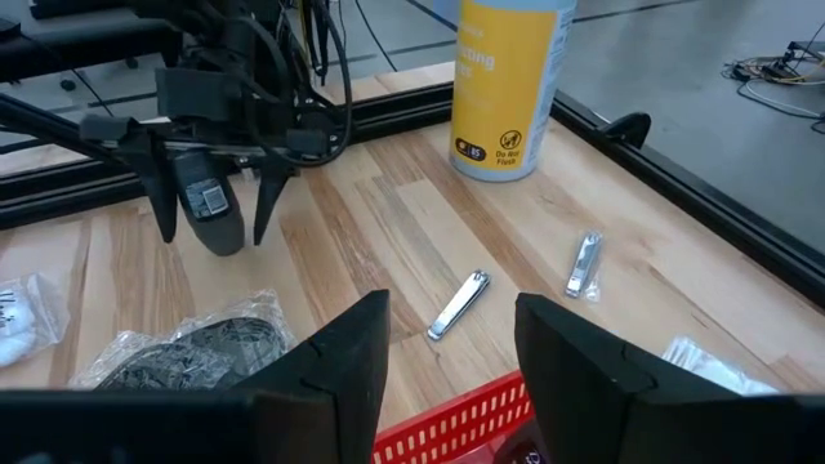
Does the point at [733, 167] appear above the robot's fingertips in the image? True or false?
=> True.
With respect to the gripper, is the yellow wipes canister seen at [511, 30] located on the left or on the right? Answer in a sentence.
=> Relative to the gripper, the yellow wipes canister seen at [511, 30] is on the right.
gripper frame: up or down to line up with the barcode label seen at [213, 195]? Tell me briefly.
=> Move the gripper down.
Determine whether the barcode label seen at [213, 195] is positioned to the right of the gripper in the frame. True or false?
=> false
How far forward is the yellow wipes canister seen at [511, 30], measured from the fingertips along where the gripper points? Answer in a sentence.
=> The forward distance from the fingertips along the approach axis to the yellow wipes canister seen at [511, 30] is 31.4 cm.
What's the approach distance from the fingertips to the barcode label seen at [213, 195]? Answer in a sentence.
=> Ignoring sideways offset, the barcode label seen at [213, 195] is ahead of the fingertips along the gripper's pointing direction by 22.3 cm.
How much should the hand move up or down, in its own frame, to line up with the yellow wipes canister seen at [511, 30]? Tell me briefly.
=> Go 9.5 cm up.
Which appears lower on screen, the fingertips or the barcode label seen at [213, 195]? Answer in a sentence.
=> In the shot, the fingertips appear lower than the barcode label seen at [213, 195].
